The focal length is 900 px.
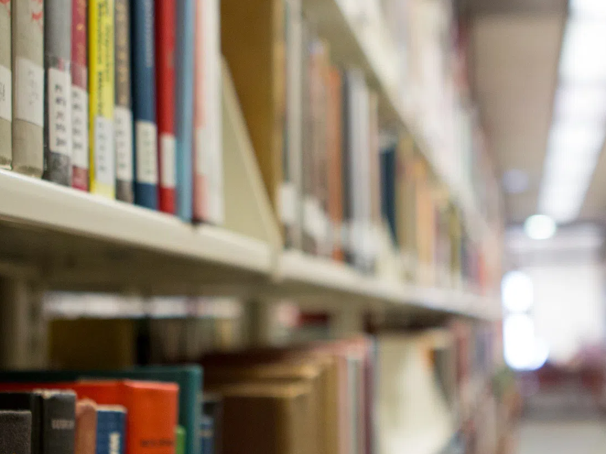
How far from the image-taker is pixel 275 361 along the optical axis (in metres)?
1.18

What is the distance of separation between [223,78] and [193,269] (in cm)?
21

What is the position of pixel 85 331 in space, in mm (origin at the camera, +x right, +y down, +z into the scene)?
(-274, 135, 1169)

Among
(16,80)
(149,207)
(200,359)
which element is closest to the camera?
(16,80)

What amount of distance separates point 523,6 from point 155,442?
12.3ft

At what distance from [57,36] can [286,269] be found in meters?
0.46

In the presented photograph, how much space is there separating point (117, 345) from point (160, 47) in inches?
20.6

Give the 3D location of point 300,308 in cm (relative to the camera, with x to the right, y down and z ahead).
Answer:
(0, 26, 286)

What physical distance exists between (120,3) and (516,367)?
44.1 ft

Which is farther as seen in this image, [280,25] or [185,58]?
[280,25]

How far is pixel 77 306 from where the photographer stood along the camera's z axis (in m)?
3.21

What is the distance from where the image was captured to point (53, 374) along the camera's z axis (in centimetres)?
69

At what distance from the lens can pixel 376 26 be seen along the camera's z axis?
1.74m

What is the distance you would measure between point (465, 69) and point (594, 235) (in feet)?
34.8

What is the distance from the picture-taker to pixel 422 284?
2369mm

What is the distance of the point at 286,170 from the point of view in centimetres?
103

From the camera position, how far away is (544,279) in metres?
14.2

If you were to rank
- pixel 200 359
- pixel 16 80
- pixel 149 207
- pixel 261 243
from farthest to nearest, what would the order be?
pixel 200 359
pixel 261 243
pixel 149 207
pixel 16 80

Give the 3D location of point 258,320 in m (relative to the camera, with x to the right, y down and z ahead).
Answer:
(-0.08, 0.19, 1.80)

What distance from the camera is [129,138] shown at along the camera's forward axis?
0.67 meters

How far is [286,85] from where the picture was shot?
106 centimetres

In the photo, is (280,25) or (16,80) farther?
(280,25)

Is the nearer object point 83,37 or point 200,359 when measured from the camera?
point 83,37
